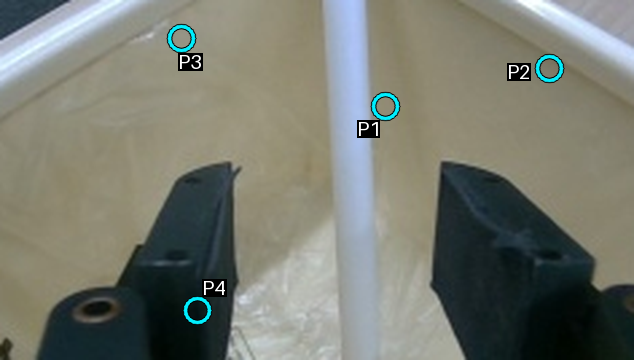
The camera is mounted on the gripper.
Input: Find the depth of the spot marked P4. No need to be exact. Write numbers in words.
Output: Three inches
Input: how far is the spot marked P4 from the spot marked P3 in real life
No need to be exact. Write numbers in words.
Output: Four inches
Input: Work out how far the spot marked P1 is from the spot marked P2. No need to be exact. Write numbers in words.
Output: Three inches
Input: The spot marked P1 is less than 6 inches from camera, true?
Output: Nope
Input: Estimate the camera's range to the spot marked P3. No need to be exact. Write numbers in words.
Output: Seven inches
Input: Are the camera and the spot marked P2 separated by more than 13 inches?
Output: Nope
